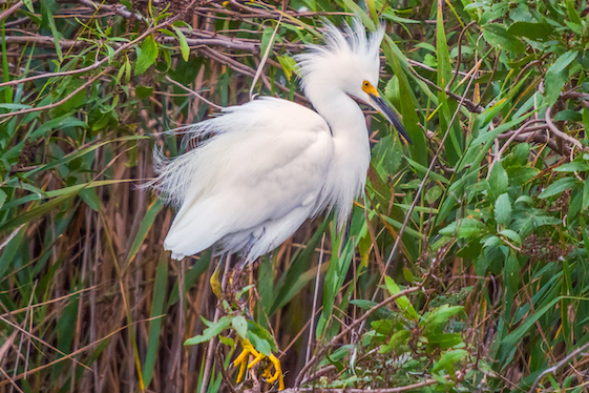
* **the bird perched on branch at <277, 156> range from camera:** 4.2 feet
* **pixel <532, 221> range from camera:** 3.4 feet
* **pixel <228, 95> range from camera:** 4.9 feet
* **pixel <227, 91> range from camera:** 4.9 feet
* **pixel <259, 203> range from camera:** 4.3 feet
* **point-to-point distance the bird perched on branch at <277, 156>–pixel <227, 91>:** 0.7 feet
